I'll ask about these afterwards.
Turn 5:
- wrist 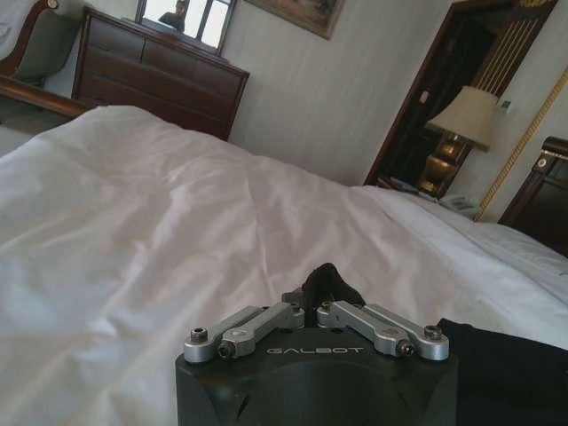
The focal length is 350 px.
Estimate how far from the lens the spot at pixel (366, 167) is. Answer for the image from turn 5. About 12.1 feet.
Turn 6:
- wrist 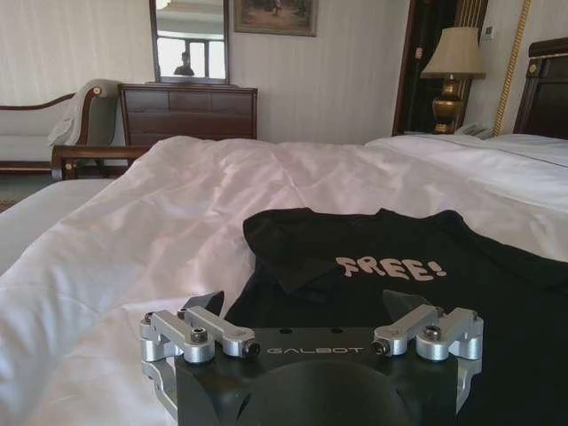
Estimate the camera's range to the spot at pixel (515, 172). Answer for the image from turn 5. About 6.8 feet.
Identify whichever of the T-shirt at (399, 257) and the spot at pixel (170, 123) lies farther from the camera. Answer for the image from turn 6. The spot at pixel (170, 123).
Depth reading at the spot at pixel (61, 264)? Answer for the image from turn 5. About 1.4 feet.
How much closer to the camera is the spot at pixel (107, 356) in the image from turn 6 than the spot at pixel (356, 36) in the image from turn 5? 9.1 feet.
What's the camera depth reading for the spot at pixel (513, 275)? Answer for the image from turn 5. About 3.0 feet.
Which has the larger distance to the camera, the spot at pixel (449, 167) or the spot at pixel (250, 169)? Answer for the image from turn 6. The spot at pixel (449, 167).
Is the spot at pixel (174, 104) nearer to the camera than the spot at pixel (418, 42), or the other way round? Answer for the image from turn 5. The spot at pixel (174, 104).
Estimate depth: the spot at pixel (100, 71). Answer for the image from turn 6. About 10.6 feet.
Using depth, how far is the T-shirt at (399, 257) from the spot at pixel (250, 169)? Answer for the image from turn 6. About 2.1 feet.
